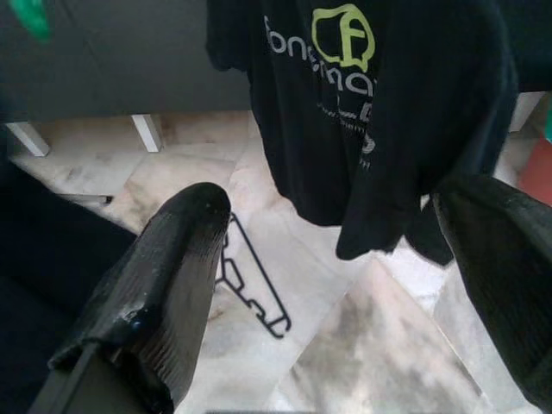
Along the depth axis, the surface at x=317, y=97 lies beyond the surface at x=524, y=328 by 33.4cm.
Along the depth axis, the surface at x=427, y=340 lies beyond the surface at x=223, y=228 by 57.8cm.
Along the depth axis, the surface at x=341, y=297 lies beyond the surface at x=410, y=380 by 9.6cm.
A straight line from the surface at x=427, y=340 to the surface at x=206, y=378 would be 42.7cm long.
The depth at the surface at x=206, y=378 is 64.3cm.
